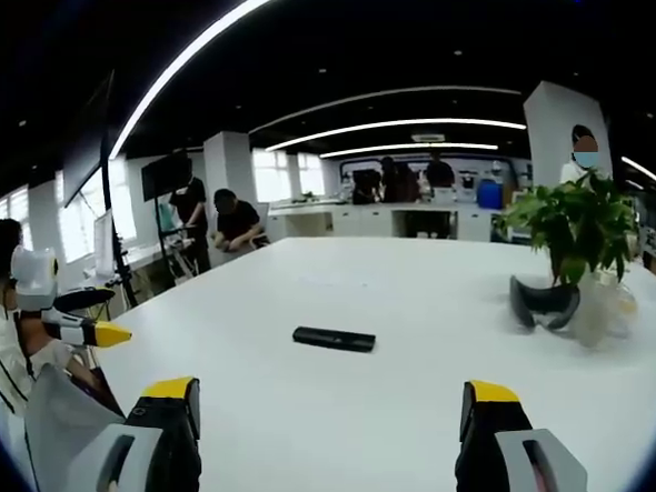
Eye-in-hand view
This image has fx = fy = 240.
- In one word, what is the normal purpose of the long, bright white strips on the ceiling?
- Lighting
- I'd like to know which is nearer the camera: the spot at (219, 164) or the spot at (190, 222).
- The spot at (190, 222)
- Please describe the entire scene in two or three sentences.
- A large white table fills the foreground, bearing a slim black object near its middle and a leafy green plant in a clear container toward the right, beside a dark curved object. Gripper parts with yellow tips extend into view along the lower edge and at the left. Behind the table, several people occupy a room with a dark ceiling, long strip lights, bright windows and white counters.
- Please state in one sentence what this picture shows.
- The picture shows a wide-angle view of a white table with a few items on it in a bright indoor workspace, with yellow-tipped gripper parts in the foreground and several people in the background.
